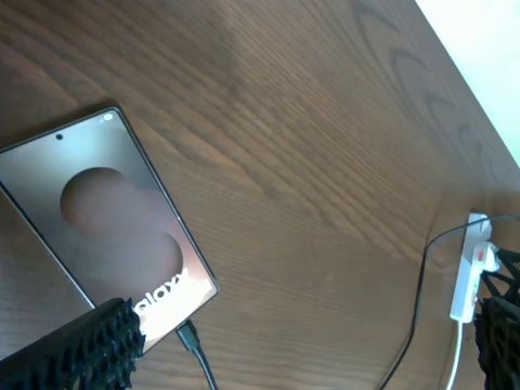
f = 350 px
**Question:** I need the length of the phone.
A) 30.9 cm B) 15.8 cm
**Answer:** B

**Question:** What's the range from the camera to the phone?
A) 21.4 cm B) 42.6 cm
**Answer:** A

